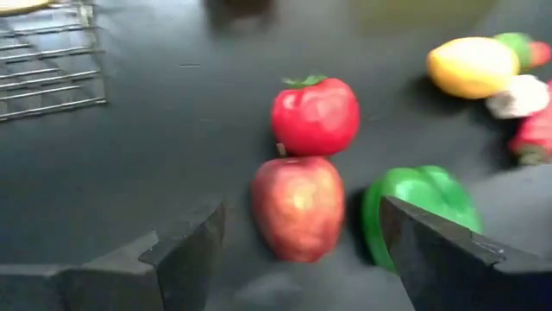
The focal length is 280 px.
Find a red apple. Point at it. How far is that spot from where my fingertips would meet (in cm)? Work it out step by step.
Where the fingertips would meet: at (304, 207), depth: about 11.0 cm
Red apple: at (297, 184), depth: about 18.0 cm
Ahead = object depth - fingertip depth = 18.0 - 11.0 = 7.0 cm
Right of the fingertips: about 0.2 cm
Down from the fingertips: about -0.2 cm
Straight-line distance = sqrt(ahead^2 + right^2 + down^2) = sqrt(7.0^2 + 0.2^2 + (-0.2)^2) = 7.0 cm
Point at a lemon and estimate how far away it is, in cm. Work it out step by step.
Pixel: (472, 64)
Opposite edges: (473, 37), (473, 98)
Size in the image = 98 - 37 = 61 px
Actual size: about 5.8 cm
Depth = focal length * actual size / size in the image = 280 * 5.8 / 61 = 26.6 cm
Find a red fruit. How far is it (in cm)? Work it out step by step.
Pixel: (315, 109)
Opposite edges: (272, 115), (359, 115)
Size in the image = 359 - 272 = 87 px
Actual size: about 6.7 cm
Depth = focal length * actual size / size in the image = 280 * 6.7 / 87 = 21.6 cm
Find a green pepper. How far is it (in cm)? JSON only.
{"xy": [424, 186], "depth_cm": 19.6}
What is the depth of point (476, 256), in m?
0.061
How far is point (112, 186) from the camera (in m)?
0.226
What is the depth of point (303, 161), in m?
0.197
